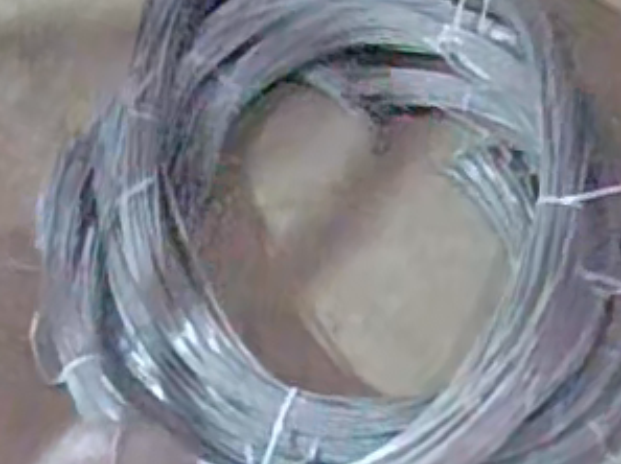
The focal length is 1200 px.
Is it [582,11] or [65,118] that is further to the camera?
[65,118]

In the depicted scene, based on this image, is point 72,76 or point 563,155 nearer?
point 563,155

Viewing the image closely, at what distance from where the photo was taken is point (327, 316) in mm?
1275

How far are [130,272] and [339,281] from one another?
0.230 meters

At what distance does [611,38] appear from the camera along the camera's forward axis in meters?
1.258

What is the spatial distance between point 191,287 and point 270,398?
138 millimetres

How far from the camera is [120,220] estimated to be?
1179 millimetres

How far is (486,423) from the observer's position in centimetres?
106.4

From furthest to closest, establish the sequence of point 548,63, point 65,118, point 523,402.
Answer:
point 65,118 → point 548,63 → point 523,402

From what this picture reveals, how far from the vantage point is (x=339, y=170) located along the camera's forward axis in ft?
4.183

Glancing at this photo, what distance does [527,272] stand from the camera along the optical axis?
1.081m

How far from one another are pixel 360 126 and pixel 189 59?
190 mm

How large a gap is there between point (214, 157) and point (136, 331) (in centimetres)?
21.3

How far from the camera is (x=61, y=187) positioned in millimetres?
1186

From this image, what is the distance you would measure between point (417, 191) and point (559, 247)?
22.8 centimetres

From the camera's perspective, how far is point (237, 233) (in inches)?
50.48

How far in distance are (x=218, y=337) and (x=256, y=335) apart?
0.445 feet

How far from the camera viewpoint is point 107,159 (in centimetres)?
118.6

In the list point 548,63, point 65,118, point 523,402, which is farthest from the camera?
point 65,118

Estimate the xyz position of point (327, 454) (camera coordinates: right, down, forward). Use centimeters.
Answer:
(1.5, 20.4, 109.0)

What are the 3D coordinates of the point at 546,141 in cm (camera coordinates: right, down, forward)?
(21.9, -8.4, 111.4)

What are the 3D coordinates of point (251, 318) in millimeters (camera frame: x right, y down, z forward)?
(-62, 93, 1279)

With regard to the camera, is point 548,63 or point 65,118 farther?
point 65,118
